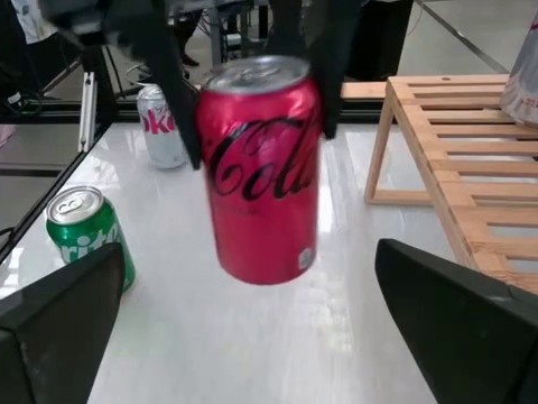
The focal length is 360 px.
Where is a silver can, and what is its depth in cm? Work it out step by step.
Position in the image: (165, 146)
Opposite edges: (144, 86), (171, 167)
Span in pixels = √((171 - 144)² + (167 - 86)²) = 85 px
Real span ≈ 13.2 cm
Distance = focal length · real span / span in pixels = 360 · 13.2 / 85 = 55.9 cm
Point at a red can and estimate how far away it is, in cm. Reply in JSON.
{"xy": [259, 106], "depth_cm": 15.6}
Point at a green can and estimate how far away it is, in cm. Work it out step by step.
Position in the image: (82, 222)
Opposite edges: (63, 256), (120, 227)
Span in pixels = √((120 - 63)² + (256 - 227)²) = 64 px
Real span ≈ 6.0 cm
Distance = focal length · real span / span in pixels = 360 · 6.0 / 64 = 33.8 cm
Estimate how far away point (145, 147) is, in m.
0.674
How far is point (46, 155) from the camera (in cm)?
247.4
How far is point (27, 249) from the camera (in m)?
0.489
